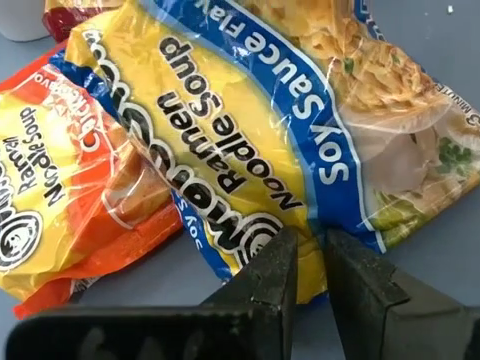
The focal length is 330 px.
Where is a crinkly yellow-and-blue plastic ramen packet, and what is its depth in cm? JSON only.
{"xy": [302, 133], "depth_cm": 9.2}
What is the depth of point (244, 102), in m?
0.092
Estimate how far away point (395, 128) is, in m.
0.096
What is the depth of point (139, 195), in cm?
11.6
